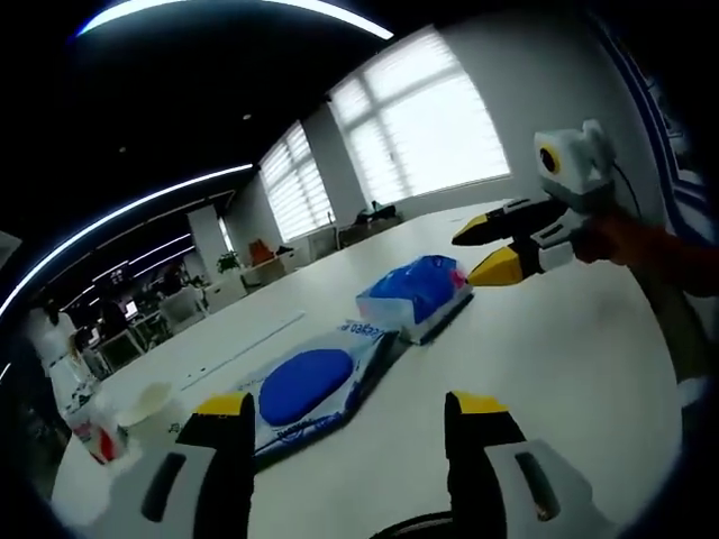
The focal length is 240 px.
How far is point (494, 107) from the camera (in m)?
1.470
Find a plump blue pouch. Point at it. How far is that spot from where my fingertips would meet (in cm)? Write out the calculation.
Where the fingertips would meet: at (351, 377), depth ≈ 12.4 cm
Plump blue pouch: at (418, 290), depth ≈ 26.3 cm
Ahead = object depth - fingertip depth = 26.3 - 12.4 = 13.9 cm
Right of the fingertips ≈ 7.3 cm
Down from the fingertips ≈ -4.5 cm
Straight-line distance = √(ahead² + right² + down²) = √(13.9² + 7.3² + (-4.5)²) = 16.3 cm
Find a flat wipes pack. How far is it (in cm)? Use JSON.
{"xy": [309, 385], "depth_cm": 21.7}
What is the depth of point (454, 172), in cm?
215.2
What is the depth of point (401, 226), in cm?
154.1
